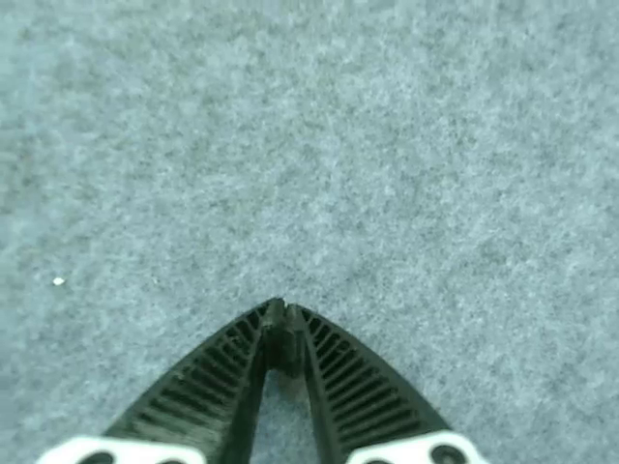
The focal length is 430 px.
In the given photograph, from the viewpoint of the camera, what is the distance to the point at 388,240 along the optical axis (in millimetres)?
136

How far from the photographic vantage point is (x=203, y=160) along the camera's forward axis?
0.123 metres

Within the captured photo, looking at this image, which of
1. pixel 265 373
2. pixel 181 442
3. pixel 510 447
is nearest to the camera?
pixel 181 442

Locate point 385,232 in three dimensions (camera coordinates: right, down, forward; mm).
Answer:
(20, 0, 136)

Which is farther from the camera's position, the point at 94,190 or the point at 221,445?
the point at 94,190

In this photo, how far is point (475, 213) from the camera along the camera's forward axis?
0.471 feet

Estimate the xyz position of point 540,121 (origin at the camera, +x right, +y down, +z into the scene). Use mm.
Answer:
(76, -38, 151)

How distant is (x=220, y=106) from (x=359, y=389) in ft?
0.281

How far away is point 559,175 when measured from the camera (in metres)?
0.152

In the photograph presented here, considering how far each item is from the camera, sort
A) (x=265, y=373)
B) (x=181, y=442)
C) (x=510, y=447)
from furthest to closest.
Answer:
(x=510, y=447), (x=265, y=373), (x=181, y=442)

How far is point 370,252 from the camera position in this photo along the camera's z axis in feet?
0.440

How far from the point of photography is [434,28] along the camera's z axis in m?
0.144

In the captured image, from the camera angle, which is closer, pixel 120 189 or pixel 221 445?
pixel 221 445

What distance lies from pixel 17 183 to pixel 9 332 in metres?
0.038

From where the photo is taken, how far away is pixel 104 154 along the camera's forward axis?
4.63 inches

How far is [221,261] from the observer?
0.123 m

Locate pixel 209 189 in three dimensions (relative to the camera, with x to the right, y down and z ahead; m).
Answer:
(-0.031, -0.012, 0.123)

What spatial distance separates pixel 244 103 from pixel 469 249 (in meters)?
0.084

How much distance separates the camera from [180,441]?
0.251 feet

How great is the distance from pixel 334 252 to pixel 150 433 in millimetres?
70

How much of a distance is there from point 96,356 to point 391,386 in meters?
0.076

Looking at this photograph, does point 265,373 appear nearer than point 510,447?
Yes

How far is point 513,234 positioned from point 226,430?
0.111 meters
